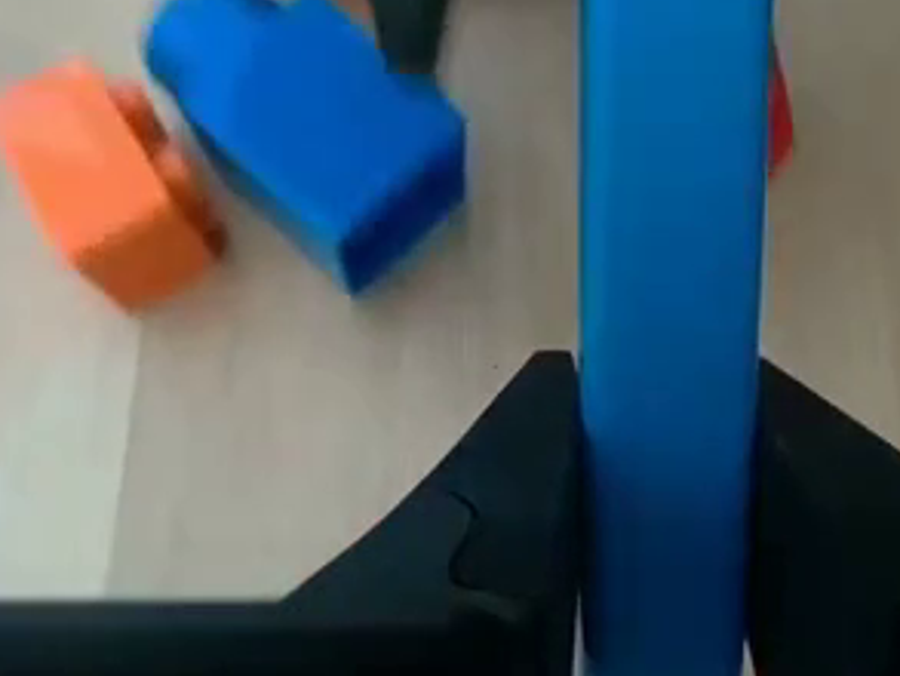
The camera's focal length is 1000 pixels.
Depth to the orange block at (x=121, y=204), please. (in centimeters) Around 15.8 cm.
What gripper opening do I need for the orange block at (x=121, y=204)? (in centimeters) Around 2.5 cm.
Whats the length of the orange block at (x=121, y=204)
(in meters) Around 0.042 m.
